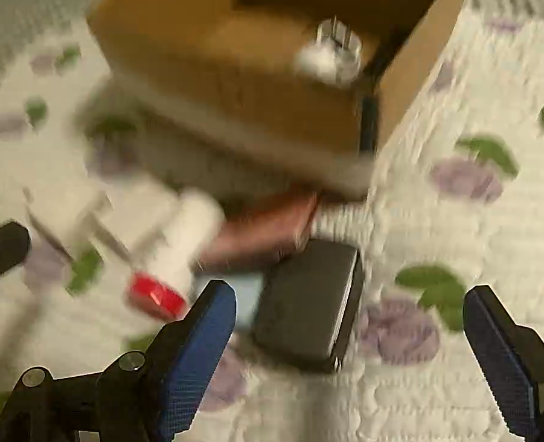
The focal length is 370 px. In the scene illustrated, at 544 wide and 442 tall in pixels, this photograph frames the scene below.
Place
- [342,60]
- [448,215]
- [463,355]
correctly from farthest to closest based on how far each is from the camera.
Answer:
[342,60], [448,215], [463,355]

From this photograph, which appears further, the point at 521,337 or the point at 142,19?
the point at 142,19

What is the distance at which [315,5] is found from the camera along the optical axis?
1.041 ft

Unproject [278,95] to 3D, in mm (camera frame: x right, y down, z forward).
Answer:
(2, -57, 163)

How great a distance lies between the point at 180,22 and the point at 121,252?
19.9cm

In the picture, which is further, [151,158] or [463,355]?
[151,158]

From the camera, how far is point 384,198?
23.0cm

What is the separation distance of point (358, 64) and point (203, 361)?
0.741 feet

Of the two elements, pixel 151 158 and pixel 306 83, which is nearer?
pixel 306 83

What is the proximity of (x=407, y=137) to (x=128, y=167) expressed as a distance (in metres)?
0.215

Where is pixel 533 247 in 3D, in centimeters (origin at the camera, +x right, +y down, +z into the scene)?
(15.7, 2.0, 18.6)

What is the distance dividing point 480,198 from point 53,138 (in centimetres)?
35.6

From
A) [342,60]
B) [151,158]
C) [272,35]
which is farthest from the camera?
[272,35]

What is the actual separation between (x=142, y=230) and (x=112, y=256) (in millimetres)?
32

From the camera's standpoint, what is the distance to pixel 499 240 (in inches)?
7.65

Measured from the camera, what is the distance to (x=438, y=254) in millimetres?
201

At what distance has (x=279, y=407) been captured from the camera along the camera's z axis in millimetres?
177

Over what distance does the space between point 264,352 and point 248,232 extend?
6.7cm

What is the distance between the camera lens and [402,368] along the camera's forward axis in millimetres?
174

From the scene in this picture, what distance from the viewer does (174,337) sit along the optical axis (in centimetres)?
8.8

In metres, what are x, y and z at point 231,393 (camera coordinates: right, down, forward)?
(-0.025, 0.092, 0.186)

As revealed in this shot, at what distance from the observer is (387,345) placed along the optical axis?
0.183 metres

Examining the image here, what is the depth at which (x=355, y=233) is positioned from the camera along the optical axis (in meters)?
0.223
